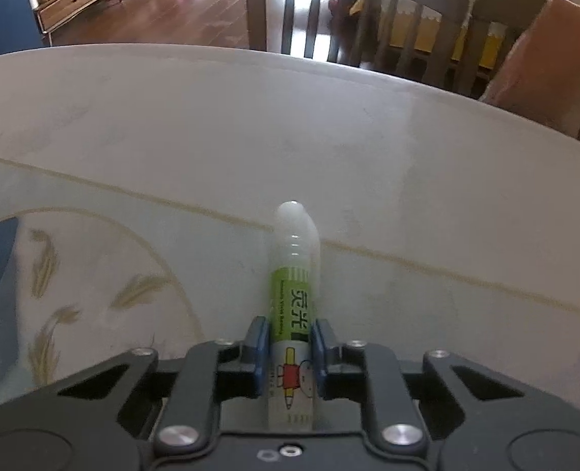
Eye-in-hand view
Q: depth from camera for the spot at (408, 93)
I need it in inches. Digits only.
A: 11.2
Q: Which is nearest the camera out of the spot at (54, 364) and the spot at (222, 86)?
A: spot at (54, 364)
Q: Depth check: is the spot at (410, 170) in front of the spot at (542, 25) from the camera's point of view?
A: yep
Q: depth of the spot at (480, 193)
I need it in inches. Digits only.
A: 8.8
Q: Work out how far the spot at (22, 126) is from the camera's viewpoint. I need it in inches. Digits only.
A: 10.5
